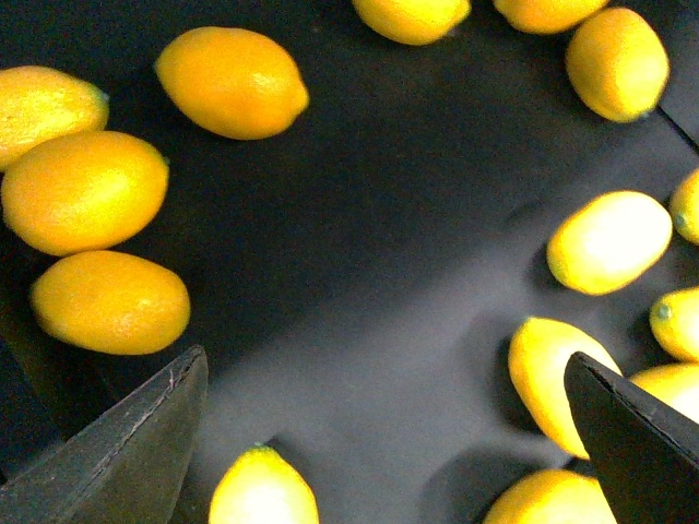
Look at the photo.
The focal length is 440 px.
Q1. Find the real distance, not the image one, between the dark counter at pixel x=371, y=186 and the point at x=229, y=501.
(A) 140 mm
(B) 205 mm
A1. B

Q2. Find the real distance, not the image one, between the longer orange-yellow fruits at pixel x=86, y=193 and the point at x=394, y=418.
(A) 210 mm
(B) 316 mm
(C) 473 mm
(D) 140 mm
A2. A

Q3. Find the real distance, not the image one, between the point at x=151, y=428 and the point at x=628, y=20.
(A) 835 mm
(B) 386 mm
(C) 179 mm
A3. B

Q4. Find the real distance, not the image one, between the point at x=488, y=104 and the point at x=494, y=31.
(A) 66 mm
(B) 118 mm
A4. A

Q5. Please report how much more distance separates the camera from the point at x=488, y=104 than from the point at x=394, y=418.
(A) 60 mm
(B) 106 mm
A5. A

